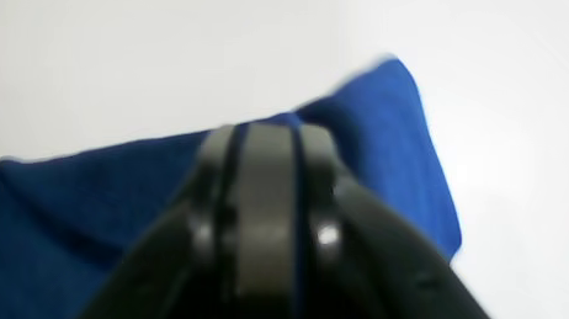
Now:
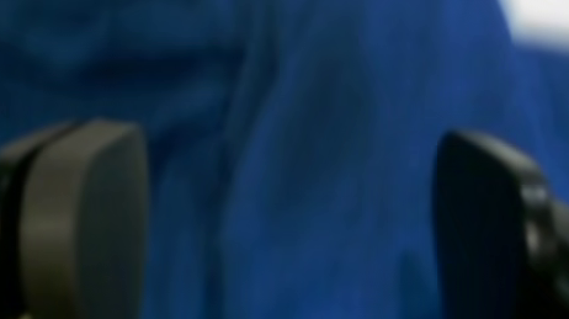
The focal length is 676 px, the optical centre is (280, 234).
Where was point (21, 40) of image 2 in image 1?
[78, 230]
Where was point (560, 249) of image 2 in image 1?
on the gripper
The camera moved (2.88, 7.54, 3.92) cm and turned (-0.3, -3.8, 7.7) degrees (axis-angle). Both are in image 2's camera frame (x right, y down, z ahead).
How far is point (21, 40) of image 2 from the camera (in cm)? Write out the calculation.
Match in image 1: (78, 230)
Lens distortion: small
Without the rotation = (78, 230) rotated by (0.3, 3.8, -7.7) degrees = (127, 250)
Shift in y = 250 - 40 = 210 px
Pixels from centre = 250 - 234 = 16 px
Depth = (focal length * move down - pixels from centre * move ahead) / shift = (676 * 7.54 - 16 * 3.92) / 210 = (5097.04 - 62.72) / 210 = 5034.32 / 210 = 24.0 cm
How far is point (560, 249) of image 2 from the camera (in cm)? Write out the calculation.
Match in image 1: it moves with the camera, so can't triangulate
Depth by eye ~ 8.4 cm
